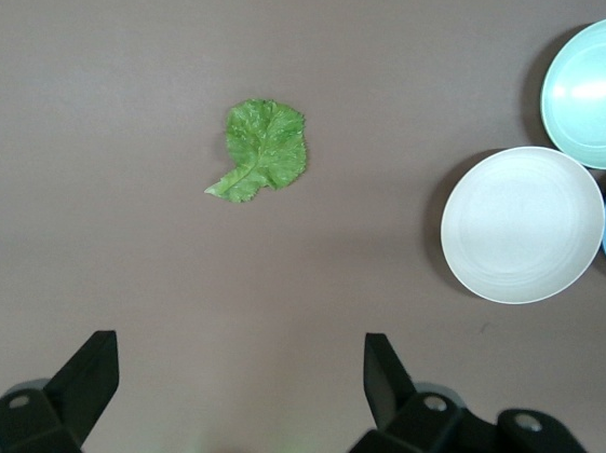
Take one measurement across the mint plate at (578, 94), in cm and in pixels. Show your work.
Physical span: about 16.1 cm
Edges: (574, 36), (574, 159)
Span in the image = 159 - 36 = 123 px
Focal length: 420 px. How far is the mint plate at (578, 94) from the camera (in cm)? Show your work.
Distance = focal length * physical span / span in the image = 420 * 16.1 / 123 = 55.0 cm
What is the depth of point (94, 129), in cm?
59.7
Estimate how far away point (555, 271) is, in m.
0.595
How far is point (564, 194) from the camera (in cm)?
57.5
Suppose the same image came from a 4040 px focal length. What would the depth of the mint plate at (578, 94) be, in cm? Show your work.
Distance = focal length * physical span / span in the image = 4040 * 16.1 / 123 = 528.8 cm
